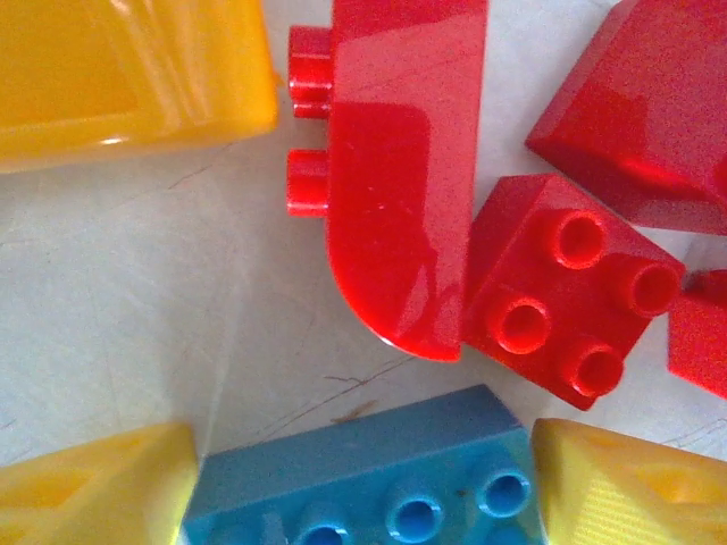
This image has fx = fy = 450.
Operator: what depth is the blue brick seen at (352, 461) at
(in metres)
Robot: about 0.082 metres
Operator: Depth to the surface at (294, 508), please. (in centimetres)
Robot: about 7.8 centimetres
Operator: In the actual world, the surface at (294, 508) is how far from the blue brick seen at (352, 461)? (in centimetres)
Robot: about 1.3 centimetres
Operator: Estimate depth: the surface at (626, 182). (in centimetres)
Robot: about 7.6 centimetres
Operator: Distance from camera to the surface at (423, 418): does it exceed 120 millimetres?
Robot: no
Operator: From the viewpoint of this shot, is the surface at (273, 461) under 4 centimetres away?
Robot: no
